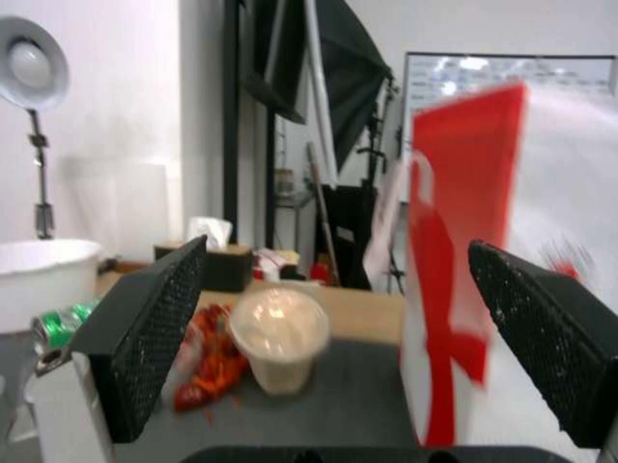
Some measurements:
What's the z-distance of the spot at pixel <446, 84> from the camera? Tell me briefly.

Maybe 2.354 metres.

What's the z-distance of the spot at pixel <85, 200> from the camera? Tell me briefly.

Maybe 0.912 metres.

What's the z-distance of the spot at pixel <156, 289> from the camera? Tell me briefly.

Maybe 0.087 metres.

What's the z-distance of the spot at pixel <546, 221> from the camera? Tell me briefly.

Maybe 0.200 metres.

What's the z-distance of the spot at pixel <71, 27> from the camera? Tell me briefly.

Maybe 0.846 metres.

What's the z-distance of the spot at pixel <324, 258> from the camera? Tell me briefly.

Maybe 2.990 metres.

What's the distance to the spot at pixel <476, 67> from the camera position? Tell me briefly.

Around 2.314 metres.

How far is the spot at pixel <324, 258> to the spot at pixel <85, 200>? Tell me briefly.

2.244 metres

